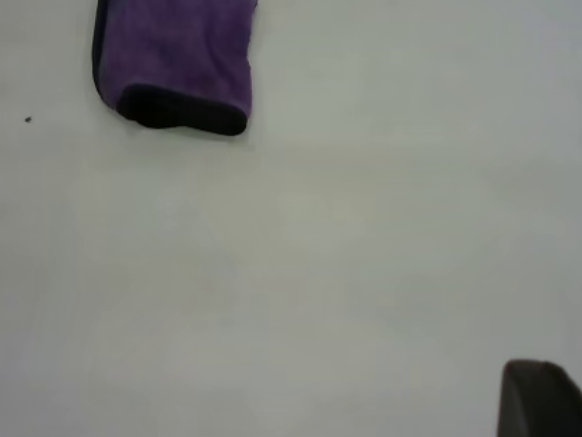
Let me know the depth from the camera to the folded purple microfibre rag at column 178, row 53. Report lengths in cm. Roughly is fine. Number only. 58
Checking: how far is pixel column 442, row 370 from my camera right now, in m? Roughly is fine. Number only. 0.48
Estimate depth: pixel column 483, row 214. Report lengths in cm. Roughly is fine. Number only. 53
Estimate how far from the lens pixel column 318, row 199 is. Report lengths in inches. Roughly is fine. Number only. 21
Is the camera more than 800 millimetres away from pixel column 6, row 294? No
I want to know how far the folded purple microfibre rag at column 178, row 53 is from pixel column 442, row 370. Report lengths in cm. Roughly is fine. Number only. 27
